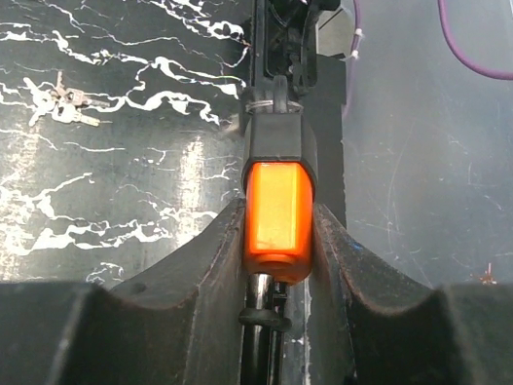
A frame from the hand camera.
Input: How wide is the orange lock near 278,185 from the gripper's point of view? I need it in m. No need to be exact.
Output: That'd be about 0.02 meters.
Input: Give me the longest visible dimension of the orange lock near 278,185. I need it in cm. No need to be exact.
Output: That's around 3 centimeters.
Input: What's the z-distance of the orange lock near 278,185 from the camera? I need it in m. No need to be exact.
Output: 0.11 meters from the camera.
